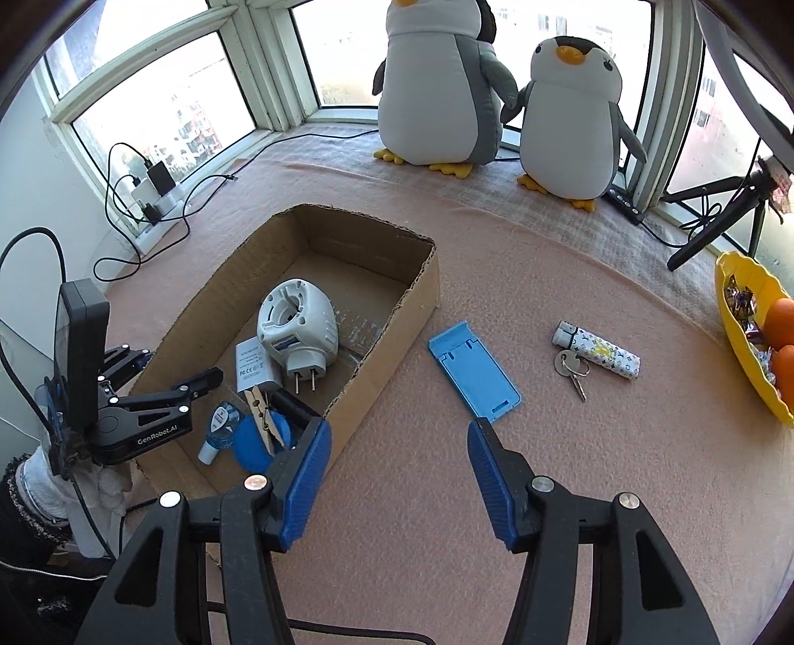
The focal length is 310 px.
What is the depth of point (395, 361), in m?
0.22
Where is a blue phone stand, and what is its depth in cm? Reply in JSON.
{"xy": [473, 370], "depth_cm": 22.0}
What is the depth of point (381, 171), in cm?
37.8
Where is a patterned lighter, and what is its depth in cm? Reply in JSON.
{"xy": [598, 350], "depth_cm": 20.5}
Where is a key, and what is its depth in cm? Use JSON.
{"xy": [572, 370], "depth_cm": 20.7}
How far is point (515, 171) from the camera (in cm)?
34.8
